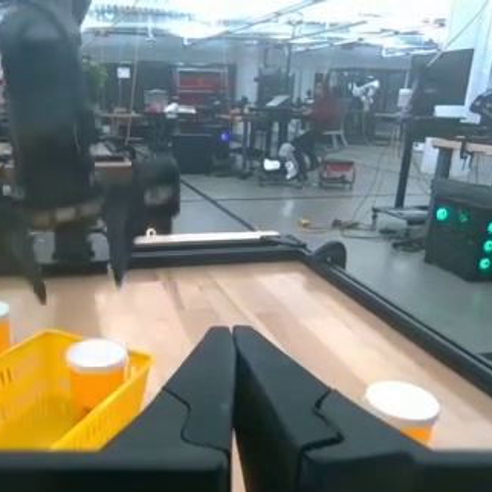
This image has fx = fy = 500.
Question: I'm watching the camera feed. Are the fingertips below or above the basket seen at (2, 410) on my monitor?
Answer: above

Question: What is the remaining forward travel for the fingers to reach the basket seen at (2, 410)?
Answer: 21.7 centimeters

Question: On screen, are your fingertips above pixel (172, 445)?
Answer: yes

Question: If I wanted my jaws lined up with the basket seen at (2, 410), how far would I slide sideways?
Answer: 14.6 centimeters to the left

